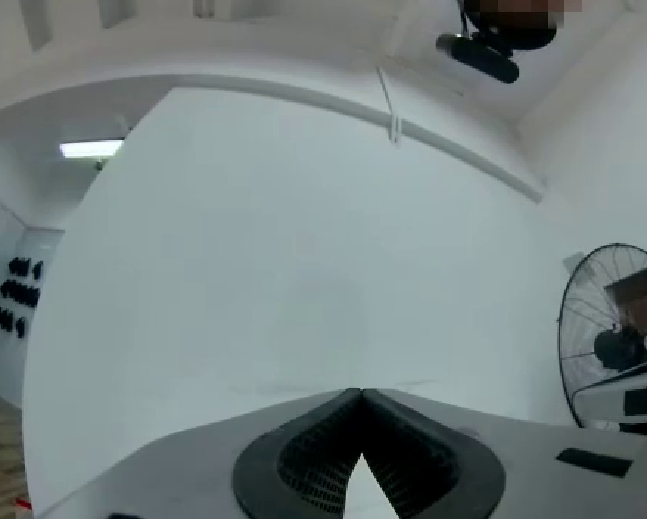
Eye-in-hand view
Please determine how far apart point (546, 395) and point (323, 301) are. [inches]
35.7 in
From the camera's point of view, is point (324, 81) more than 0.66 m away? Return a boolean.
true
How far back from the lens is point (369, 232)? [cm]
64.5 cm
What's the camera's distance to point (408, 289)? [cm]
58.4 cm
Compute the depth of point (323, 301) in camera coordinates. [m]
0.521 m
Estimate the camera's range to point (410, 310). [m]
0.555 m
